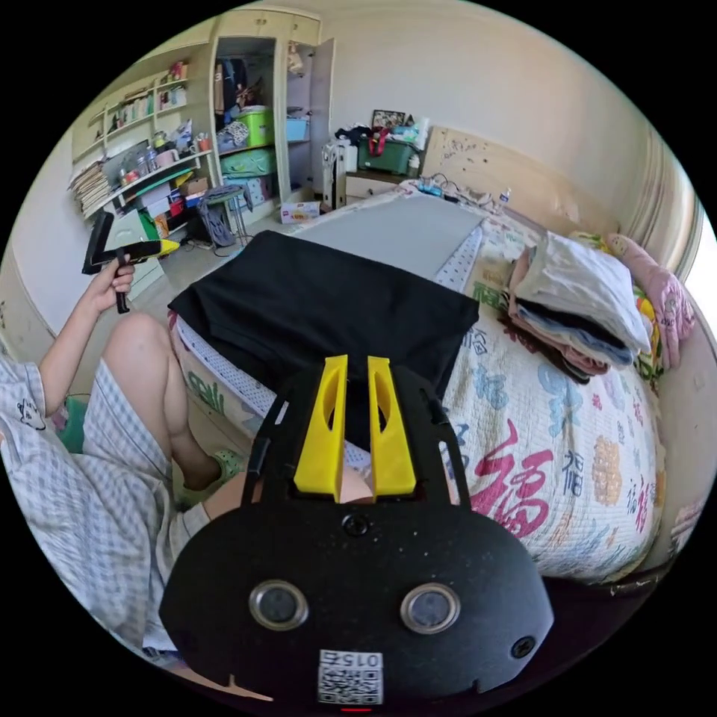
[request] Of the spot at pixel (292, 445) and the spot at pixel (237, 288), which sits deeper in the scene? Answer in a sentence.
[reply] In terms of distance to the camera, between the spot at pixel (292, 445) and the spot at pixel (237, 288) the larger belongs to the spot at pixel (237, 288).
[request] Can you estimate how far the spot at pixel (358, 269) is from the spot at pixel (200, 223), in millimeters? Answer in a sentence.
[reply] The Euclidean distance from the spot at pixel (200, 223) to the spot at pixel (358, 269) measures 2329 millimeters.
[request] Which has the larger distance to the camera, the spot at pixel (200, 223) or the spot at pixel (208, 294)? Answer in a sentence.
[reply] In terms of distance to the camera, between the spot at pixel (200, 223) and the spot at pixel (208, 294) the larger belongs to the spot at pixel (200, 223).
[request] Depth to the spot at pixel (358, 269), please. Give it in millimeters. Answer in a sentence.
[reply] From the viewpoint of this photo, the spot at pixel (358, 269) is 479 millimeters away.
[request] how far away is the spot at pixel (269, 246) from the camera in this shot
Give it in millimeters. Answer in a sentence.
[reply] In camera coordinates, the spot at pixel (269, 246) has a depth of 519 millimeters.
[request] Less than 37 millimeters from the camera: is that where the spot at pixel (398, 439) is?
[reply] no
